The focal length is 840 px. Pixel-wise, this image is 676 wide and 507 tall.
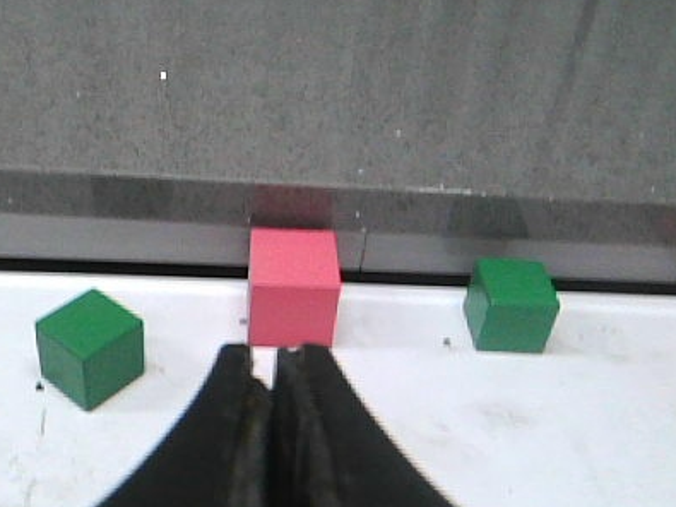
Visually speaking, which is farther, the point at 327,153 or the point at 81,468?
the point at 327,153

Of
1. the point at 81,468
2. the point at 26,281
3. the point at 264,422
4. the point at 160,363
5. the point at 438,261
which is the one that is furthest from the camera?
the point at 438,261

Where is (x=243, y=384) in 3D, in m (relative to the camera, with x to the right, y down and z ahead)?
(-0.012, 0.017, 0.109)

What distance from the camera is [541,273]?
60.6cm

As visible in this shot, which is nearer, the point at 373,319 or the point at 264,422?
the point at 264,422

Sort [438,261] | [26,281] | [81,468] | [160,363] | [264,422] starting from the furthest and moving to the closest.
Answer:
[438,261] > [26,281] > [160,363] > [81,468] > [264,422]

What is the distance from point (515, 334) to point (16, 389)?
0.337 m

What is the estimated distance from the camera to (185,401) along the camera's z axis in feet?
1.768

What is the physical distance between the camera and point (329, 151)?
616 millimetres

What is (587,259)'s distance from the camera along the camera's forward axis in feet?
2.163

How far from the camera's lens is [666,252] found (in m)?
0.658

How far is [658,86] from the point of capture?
76.6 cm

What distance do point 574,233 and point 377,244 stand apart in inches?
5.62

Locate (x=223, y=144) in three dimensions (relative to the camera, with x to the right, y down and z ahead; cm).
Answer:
(-8.4, -8.0, 60.8)

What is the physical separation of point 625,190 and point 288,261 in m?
0.250

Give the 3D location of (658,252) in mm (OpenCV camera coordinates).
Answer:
(241, -1, 658)

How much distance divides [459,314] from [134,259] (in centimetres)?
24.8

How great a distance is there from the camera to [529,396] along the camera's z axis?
0.582 metres

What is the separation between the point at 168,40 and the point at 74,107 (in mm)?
146

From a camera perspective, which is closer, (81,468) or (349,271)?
(81,468)

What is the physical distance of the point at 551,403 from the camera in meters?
0.579

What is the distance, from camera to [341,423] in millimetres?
98

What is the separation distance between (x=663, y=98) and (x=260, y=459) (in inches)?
28.80
